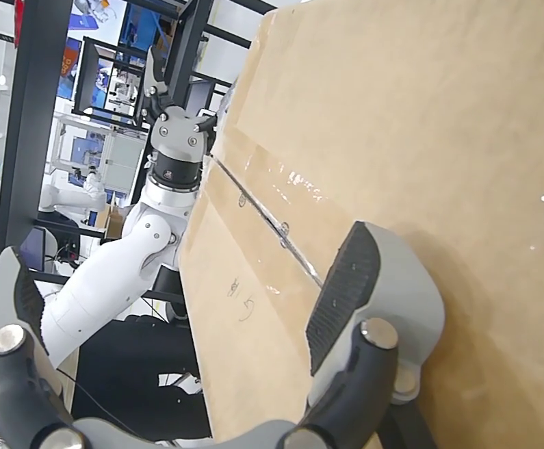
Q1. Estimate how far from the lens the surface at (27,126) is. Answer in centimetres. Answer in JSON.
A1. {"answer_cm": 65.1}

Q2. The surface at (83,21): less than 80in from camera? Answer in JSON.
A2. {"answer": false}

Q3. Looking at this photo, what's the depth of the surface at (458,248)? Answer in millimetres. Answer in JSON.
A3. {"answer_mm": 100}

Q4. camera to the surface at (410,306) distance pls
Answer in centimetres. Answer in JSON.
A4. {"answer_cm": 8.8}

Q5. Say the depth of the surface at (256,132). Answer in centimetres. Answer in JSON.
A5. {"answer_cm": 23.2}

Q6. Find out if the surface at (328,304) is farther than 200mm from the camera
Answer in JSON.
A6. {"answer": false}

